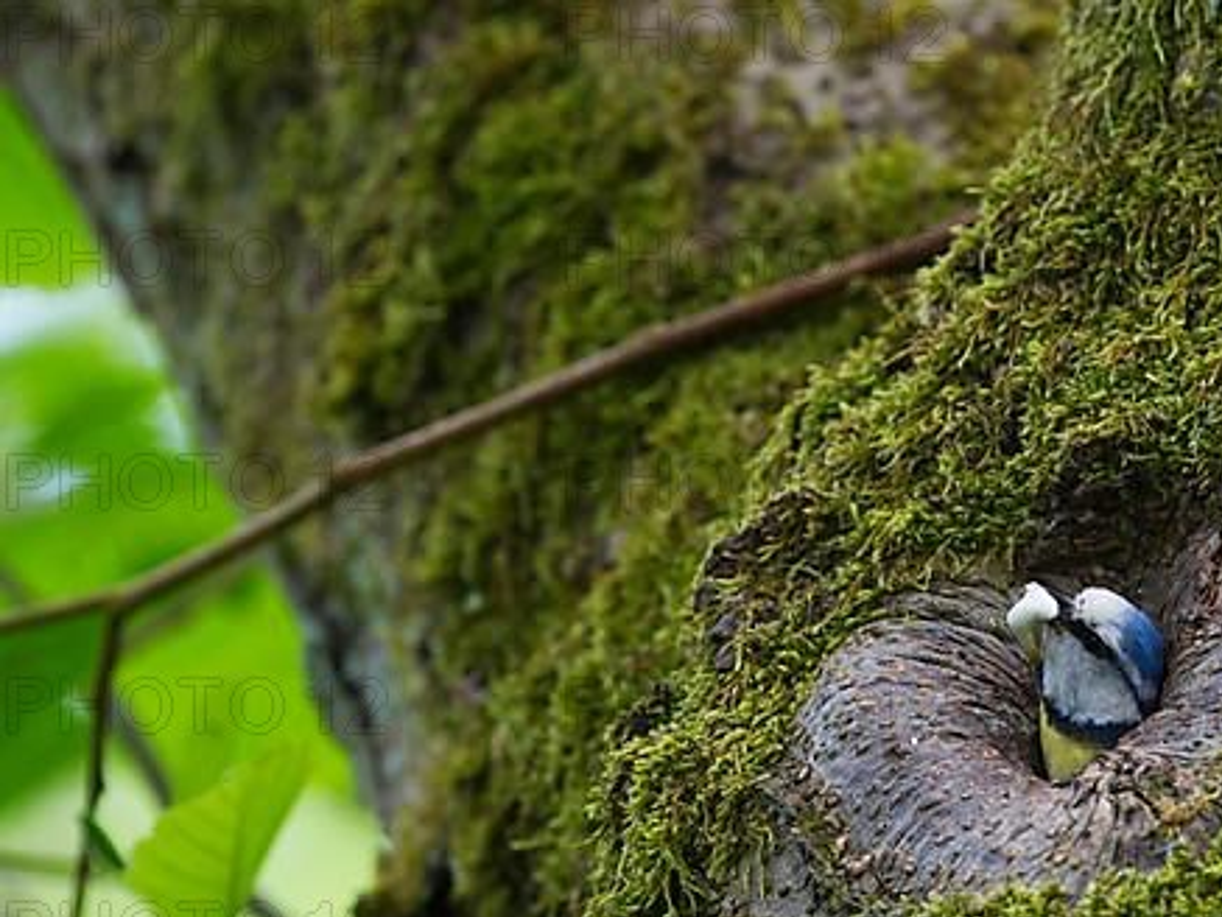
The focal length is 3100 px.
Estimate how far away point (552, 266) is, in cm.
97.0
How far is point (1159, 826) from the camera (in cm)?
62.9
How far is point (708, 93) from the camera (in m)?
0.976
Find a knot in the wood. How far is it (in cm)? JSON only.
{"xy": [977, 725], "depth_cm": 68.0}
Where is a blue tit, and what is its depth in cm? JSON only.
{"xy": [1089, 669], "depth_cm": 67.1}
